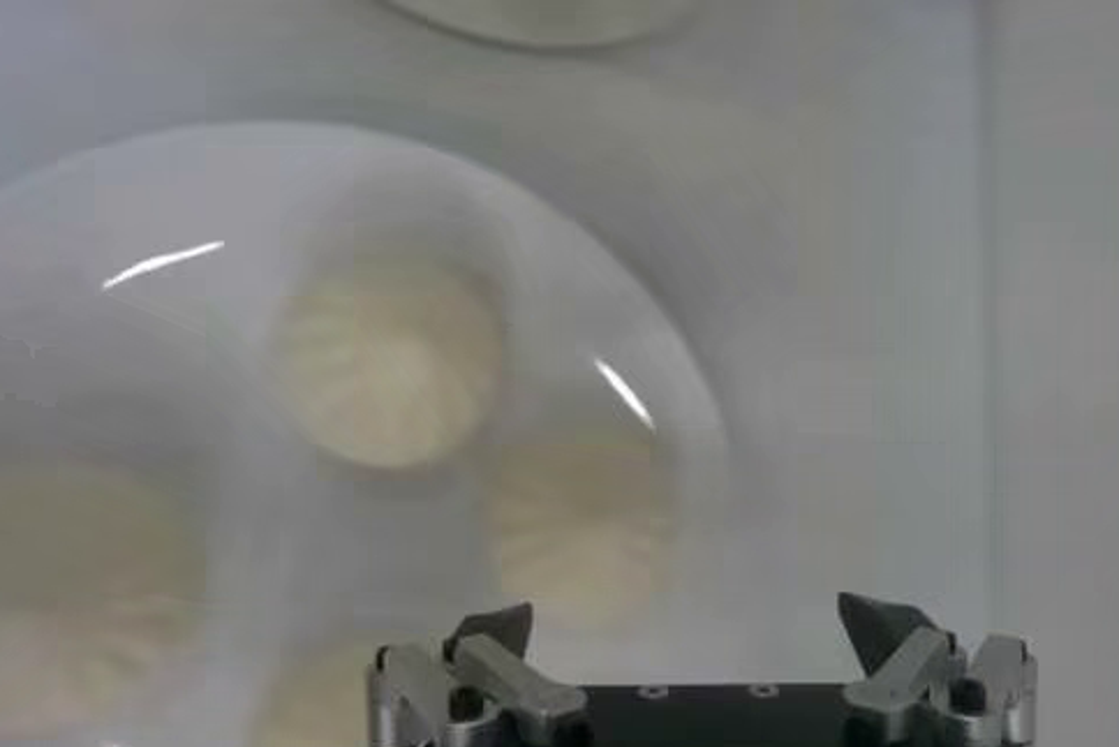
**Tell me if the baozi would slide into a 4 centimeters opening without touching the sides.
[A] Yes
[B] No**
[B] No

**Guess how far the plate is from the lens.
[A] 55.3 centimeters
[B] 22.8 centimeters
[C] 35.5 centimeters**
[B] 22.8 centimeters

